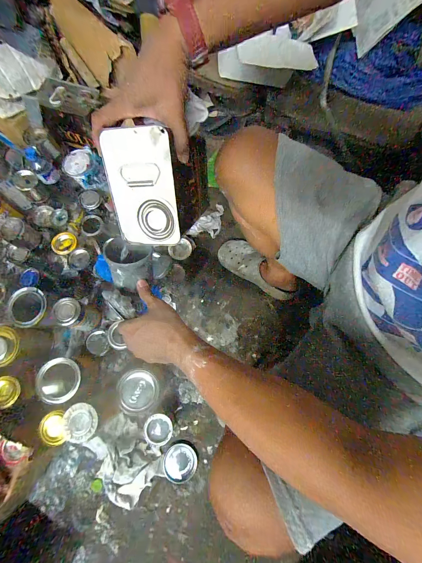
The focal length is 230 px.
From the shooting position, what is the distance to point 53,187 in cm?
75.1

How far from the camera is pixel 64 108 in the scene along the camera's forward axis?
2.195ft

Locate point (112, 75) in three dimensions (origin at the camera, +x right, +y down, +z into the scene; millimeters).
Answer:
(-295, -616, 701)

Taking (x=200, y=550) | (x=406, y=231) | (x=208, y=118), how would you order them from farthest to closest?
1. (x=200, y=550)
2. (x=208, y=118)
3. (x=406, y=231)

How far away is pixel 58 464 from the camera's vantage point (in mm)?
639

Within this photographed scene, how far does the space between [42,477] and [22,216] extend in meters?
0.767

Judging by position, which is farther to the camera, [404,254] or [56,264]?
[56,264]

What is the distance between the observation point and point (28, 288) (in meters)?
0.625

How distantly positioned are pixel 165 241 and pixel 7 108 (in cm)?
68.9

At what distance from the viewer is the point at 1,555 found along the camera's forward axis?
0.526 m

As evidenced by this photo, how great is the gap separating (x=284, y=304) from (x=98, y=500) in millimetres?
741

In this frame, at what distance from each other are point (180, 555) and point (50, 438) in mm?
448

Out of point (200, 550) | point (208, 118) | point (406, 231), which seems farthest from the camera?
point (200, 550)

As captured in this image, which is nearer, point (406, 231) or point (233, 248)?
point (406, 231)

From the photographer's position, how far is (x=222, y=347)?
2.444ft

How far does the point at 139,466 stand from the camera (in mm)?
614

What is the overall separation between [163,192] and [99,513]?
2.642ft

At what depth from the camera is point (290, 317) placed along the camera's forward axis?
2.468 ft

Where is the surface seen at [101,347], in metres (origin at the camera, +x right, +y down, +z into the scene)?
(-0.311, 0.188, 0.664)

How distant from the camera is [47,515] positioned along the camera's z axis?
1.975 ft

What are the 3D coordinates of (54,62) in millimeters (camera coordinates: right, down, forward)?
(-440, -617, 659)

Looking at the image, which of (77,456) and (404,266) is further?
(77,456)

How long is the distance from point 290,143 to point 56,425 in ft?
2.495
